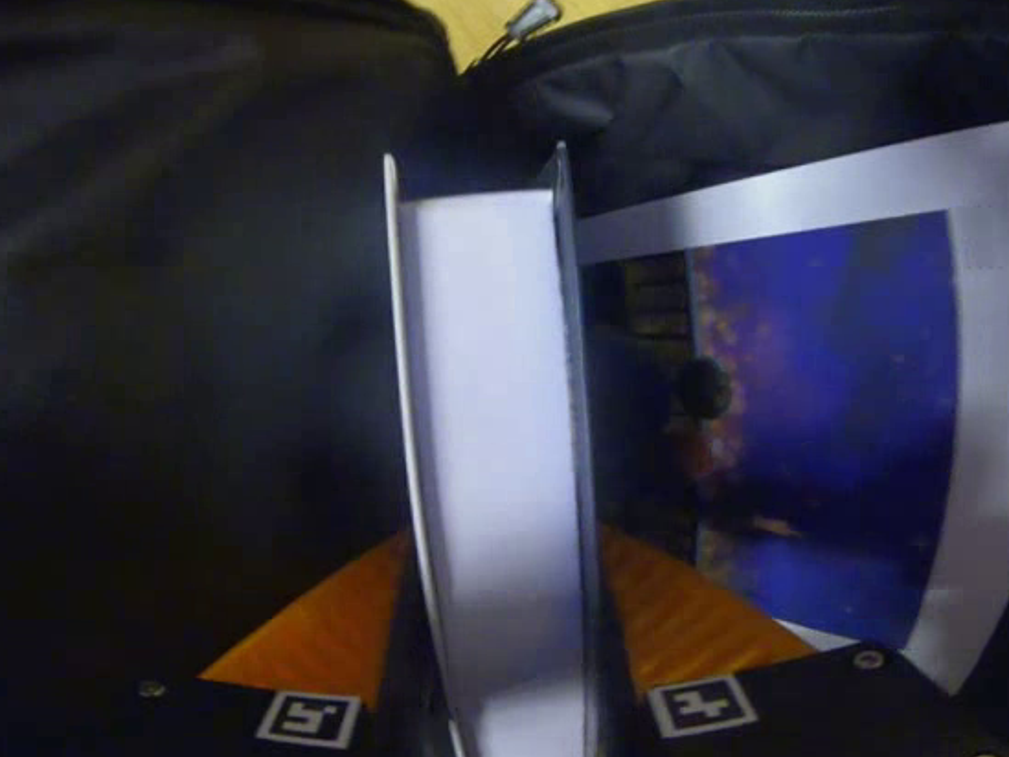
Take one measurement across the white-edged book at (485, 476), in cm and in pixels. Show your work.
Real size ≈ 3.6 cm
Edge pixels: (409, 482), (589, 469)
Size in the image = sqrt((589 - 409)^2 + (482 - 469)^2) = 180 px
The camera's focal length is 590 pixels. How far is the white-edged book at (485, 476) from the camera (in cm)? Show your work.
Depth = focal length * real size / size in the image = 590 * 3.6 / 180 = 11.8 cm
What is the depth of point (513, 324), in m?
0.116
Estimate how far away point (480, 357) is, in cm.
11.5
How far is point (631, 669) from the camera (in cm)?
7.4
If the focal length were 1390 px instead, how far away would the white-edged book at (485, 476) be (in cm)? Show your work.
Depth = focal length * real size / size in the image = 1390 * 3.6 / 180 = 27.8 cm
